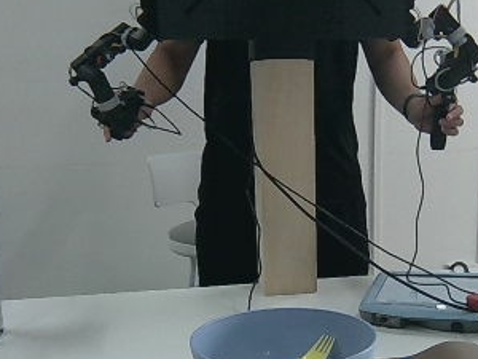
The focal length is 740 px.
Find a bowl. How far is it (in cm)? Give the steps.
Location: (263, 339)
Edges: (192, 346), (372, 329)
Apparent size = sqrt((372 - 192)**2 + (346 - 329)**2) = 181 px
Actual size ~ 19.5 cm
Depth = focal length * actual size / apparent size = 740 * 19.5 / 181 = 79.7 cm
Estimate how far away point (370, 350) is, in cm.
72.9
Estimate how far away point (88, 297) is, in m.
1.27
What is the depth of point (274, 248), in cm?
124.7
